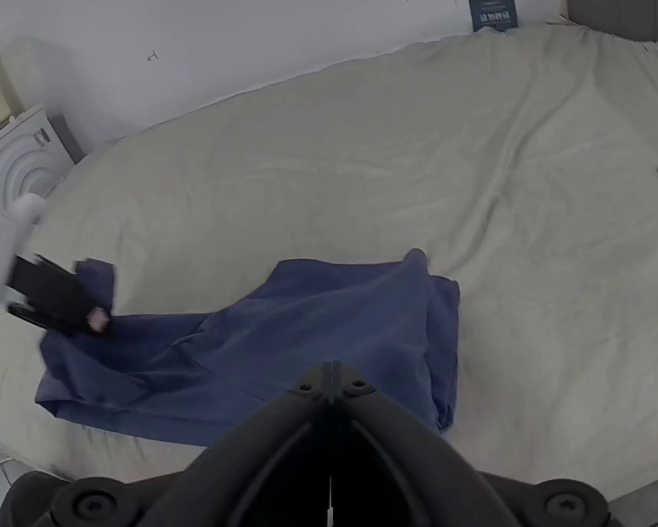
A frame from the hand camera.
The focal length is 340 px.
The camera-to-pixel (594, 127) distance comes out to 37 centimeters.
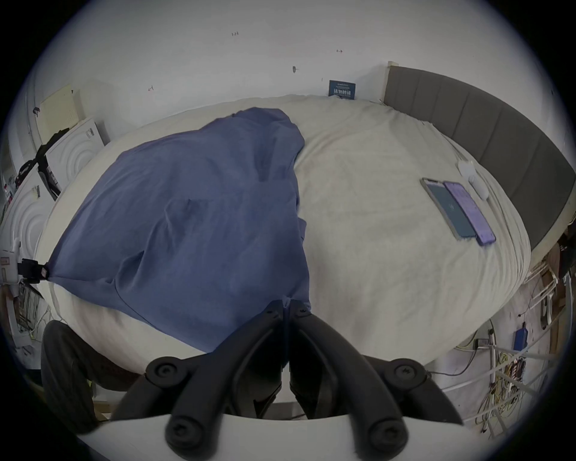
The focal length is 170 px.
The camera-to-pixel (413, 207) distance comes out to 21 centimeters.
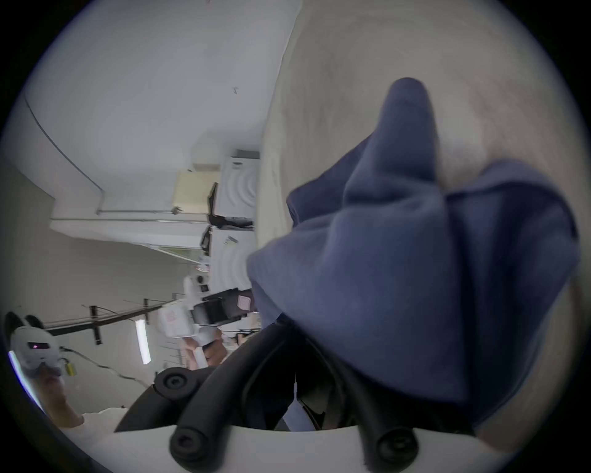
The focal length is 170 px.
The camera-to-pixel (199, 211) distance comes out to 159 centimeters.
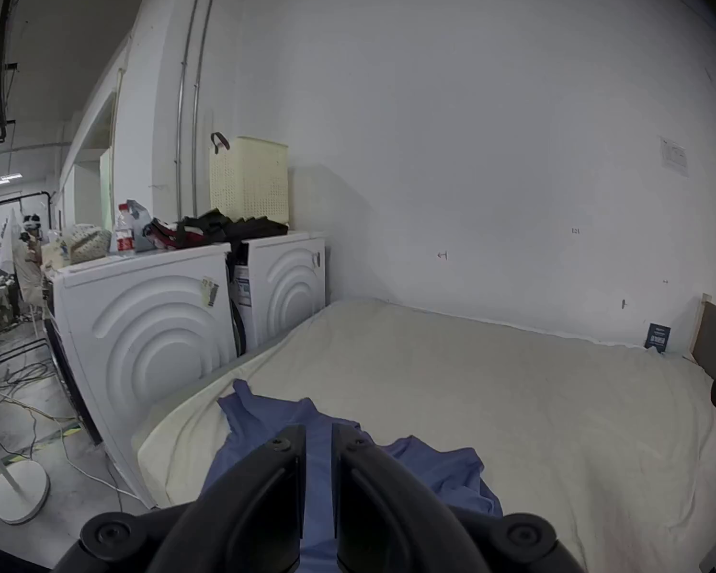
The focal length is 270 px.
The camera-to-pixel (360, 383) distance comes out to 66 centimeters.
